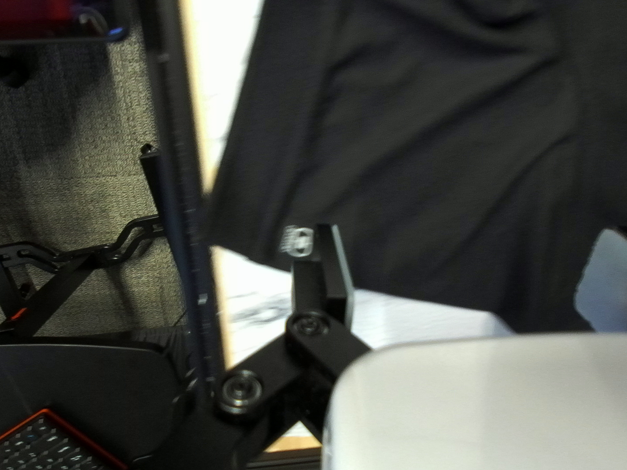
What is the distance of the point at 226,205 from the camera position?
23.7cm

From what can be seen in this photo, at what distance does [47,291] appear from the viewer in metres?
0.874

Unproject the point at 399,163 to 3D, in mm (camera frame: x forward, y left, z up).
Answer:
(249, -45, 38)

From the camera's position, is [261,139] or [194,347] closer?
[261,139]

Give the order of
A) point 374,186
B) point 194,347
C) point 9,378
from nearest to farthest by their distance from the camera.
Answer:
point 374,186 < point 194,347 < point 9,378

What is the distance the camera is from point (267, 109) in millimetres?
223

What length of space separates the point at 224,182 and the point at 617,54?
0.683 feet

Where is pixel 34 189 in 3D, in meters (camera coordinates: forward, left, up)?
(1.082, 0.694, 0.112)

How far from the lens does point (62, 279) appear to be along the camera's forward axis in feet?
3.058

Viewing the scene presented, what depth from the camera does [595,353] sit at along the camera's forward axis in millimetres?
82

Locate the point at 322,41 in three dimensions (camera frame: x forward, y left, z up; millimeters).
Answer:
(215, -4, 90)

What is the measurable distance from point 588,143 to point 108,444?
22.92 inches

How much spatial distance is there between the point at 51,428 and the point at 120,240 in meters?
0.655

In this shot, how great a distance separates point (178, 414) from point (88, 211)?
81.1 cm

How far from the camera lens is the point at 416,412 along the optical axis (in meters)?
0.071

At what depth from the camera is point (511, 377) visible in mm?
76

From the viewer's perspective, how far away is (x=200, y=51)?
0.692 feet

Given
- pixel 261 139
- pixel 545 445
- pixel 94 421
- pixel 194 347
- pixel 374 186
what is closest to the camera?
pixel 545 445

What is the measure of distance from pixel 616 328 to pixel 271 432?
0.108m

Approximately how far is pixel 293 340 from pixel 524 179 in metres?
0.210

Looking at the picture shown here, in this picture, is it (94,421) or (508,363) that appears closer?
(508,363)

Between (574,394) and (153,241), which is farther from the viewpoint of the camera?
(153,241)

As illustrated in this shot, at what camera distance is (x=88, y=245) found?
3.824ft
